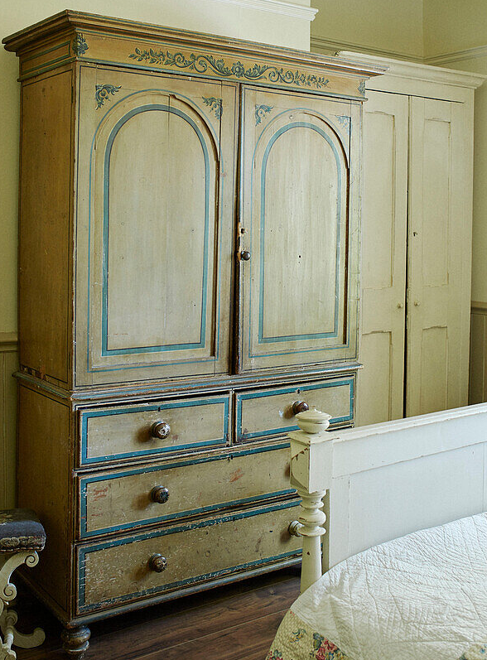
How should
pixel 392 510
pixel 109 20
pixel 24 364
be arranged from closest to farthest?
1. pixel 392 510
2. pixel 109 20
3. pixel 24 364

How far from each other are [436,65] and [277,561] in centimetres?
293

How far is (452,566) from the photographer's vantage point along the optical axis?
183cm

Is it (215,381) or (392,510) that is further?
(215,381)

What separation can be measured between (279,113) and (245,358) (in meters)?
0.91

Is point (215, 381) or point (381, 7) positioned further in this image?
point (381, 7)

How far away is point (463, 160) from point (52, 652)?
298cm

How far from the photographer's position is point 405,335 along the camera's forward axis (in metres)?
3.84

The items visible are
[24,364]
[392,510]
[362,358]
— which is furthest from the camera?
[362,358]

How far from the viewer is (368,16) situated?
4.13 m

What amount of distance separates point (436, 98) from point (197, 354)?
2.02 meters

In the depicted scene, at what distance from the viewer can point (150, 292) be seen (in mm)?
2603

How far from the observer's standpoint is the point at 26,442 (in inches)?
111

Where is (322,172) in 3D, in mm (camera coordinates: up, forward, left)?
(606, 2974, -305)

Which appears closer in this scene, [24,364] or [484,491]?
[484,491]

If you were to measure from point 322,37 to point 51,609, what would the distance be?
2930mm

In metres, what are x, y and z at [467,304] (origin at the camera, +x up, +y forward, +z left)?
(0.14, 4.10, -1.18)

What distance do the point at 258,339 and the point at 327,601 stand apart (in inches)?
49.0

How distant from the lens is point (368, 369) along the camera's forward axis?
3.73 meters

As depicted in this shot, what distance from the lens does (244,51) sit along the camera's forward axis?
8.87ft

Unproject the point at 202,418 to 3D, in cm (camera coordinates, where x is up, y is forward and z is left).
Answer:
(-31, 274, 14)

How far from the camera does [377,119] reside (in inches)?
143

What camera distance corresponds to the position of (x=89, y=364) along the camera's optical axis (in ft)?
8.16
